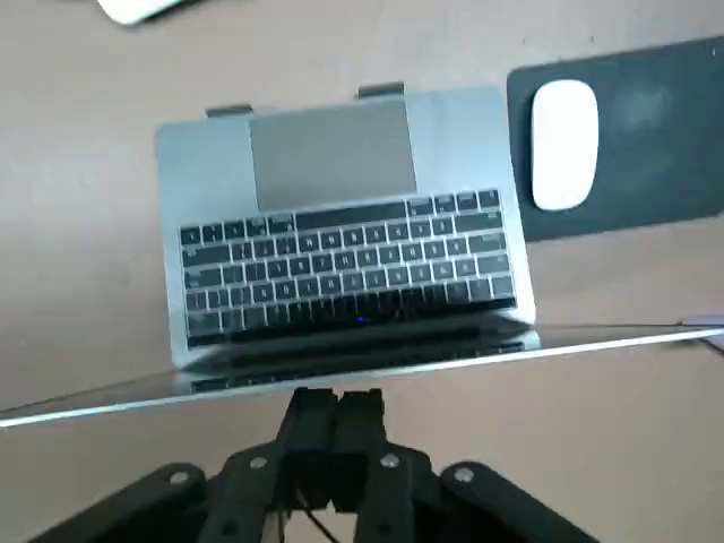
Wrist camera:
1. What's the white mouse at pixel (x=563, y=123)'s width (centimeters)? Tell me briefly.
Side to side, the width of the white mouse at pixel (x=563, y=123) is about 5.9 centimeters.
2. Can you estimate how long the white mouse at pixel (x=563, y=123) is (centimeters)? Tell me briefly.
The estimate for the length of the white mouse at pixel (x=563, y=123) is 11.2 centimeters.
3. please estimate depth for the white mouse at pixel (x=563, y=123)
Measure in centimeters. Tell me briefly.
The white mouse at pixel (x=563, y=123) lies at roughly 38.1 centimeters from the camera.
